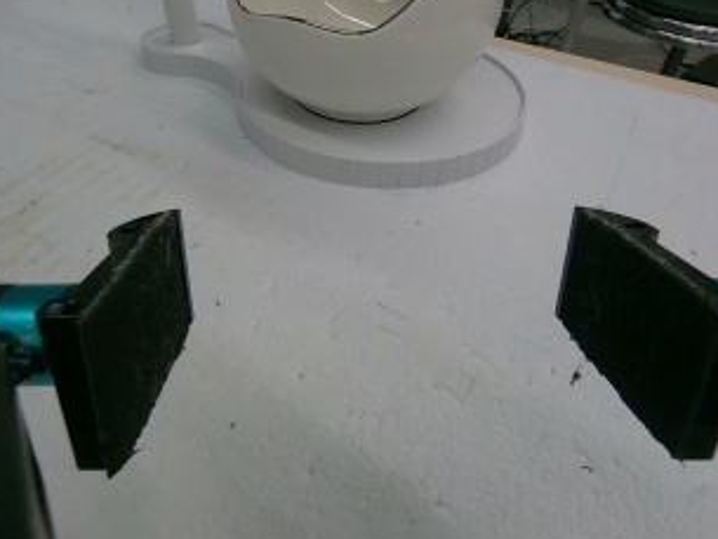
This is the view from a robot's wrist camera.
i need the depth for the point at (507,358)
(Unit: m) Approximately 0.184 metres
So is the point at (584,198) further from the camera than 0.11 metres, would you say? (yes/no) Yes
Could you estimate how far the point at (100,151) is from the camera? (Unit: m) Approximately 0.263 metres
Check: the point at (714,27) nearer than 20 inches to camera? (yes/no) No
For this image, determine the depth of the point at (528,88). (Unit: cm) Approximately 33.5 centimetres
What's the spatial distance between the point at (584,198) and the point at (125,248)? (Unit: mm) Approximately 227 millimetres
